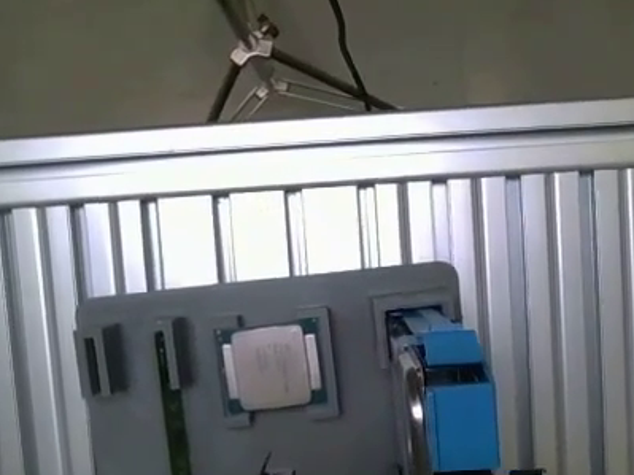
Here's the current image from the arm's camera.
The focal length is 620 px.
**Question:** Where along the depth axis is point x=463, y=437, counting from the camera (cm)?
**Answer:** 18 cm

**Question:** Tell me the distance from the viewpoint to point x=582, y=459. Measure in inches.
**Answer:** 13 in

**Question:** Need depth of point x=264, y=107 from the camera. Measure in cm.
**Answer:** 103 cm

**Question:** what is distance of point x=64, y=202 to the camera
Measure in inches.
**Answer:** 14 in

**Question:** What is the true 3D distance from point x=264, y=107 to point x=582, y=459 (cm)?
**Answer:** 81 cm

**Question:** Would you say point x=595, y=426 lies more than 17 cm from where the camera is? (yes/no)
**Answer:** yes

